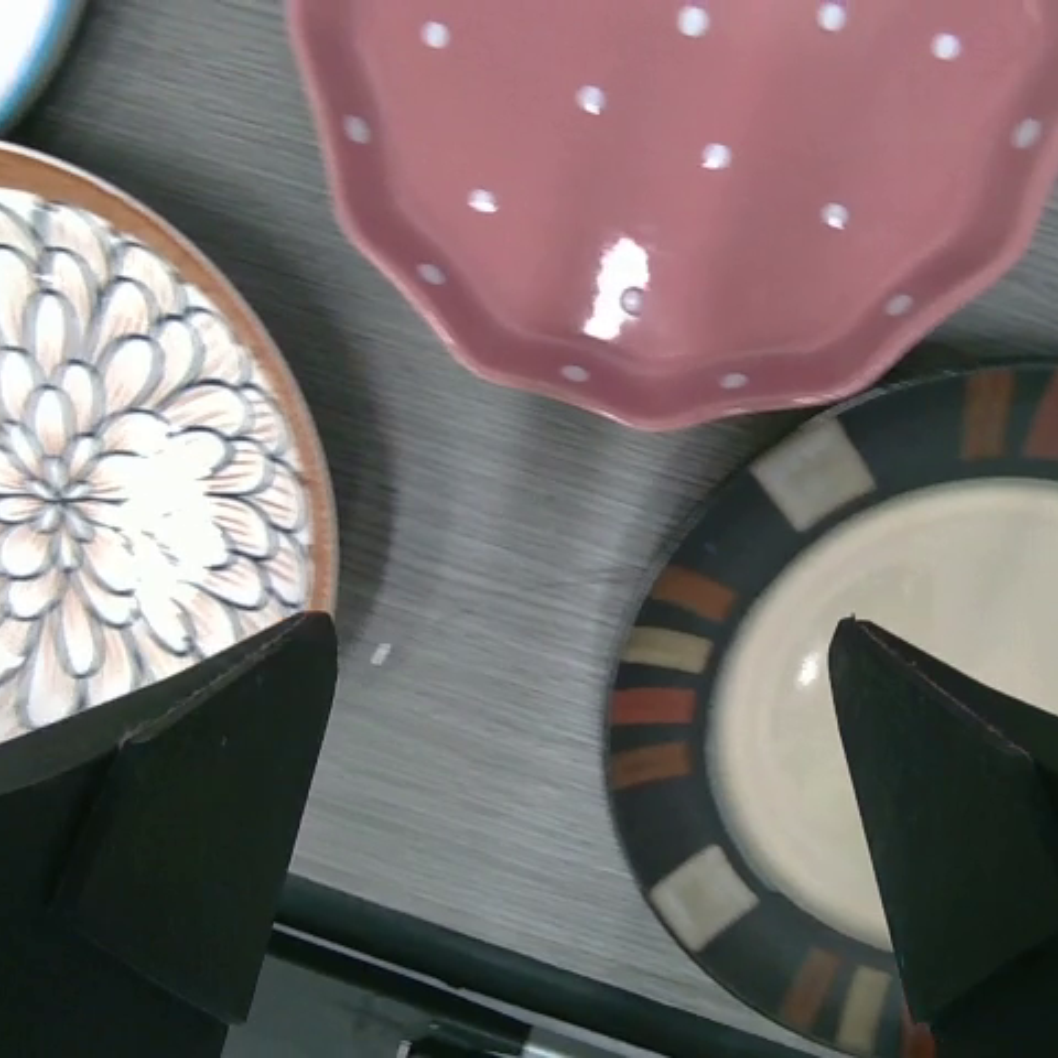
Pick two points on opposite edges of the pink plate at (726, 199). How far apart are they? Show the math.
Actual size ~ 17.5 cm
Opposite edges: (338, 214), (1041, 214)
Size in pixels = 1041 - 338 = 703 px
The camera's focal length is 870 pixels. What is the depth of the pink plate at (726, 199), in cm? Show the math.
Distance = focal length * actual size / size in pixels = 870 * 17.5 / 703 = 21.7 cm
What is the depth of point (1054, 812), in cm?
7.8
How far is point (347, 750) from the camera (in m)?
0.295
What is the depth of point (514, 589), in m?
0.273
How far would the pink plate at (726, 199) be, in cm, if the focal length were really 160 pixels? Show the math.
Distance = focal length * actual size / size in pixels = 160 * 17.5 / 703 = 4.0 cm
